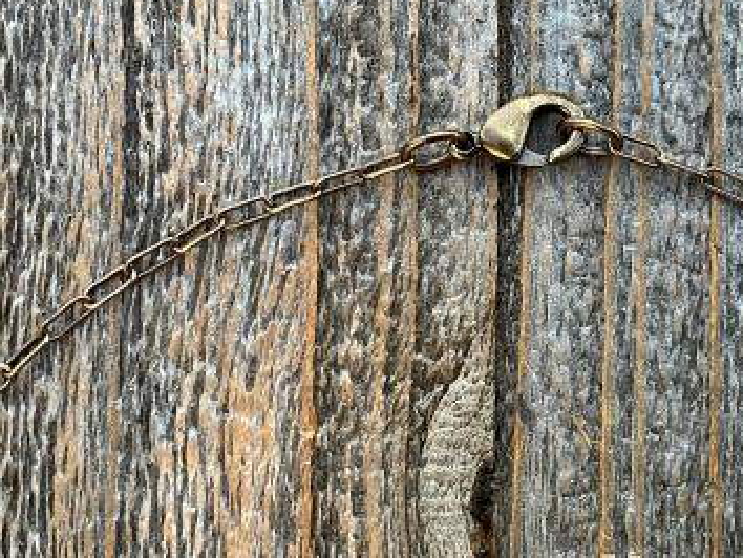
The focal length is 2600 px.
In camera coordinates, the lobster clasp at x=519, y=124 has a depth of 0.282 m.
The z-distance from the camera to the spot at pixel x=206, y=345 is 0.281 m.
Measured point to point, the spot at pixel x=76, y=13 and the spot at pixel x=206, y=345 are 0.039 m apart.
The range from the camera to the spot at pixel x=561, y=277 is 0.285 m.
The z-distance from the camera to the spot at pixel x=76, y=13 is 0.282 m.
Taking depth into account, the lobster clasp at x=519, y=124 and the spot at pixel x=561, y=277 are 0.017 m apart.
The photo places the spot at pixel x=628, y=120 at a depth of 0.285 m.
